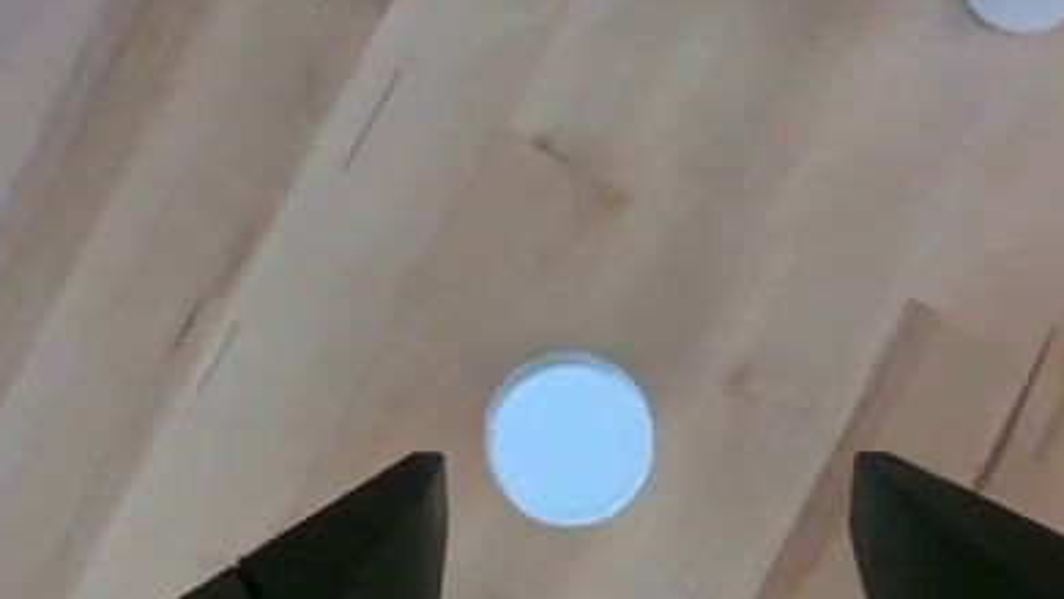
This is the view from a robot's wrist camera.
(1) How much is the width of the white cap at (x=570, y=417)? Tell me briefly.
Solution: roughly 0.036m
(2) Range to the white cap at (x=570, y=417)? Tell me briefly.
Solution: Approximately 0.195m.
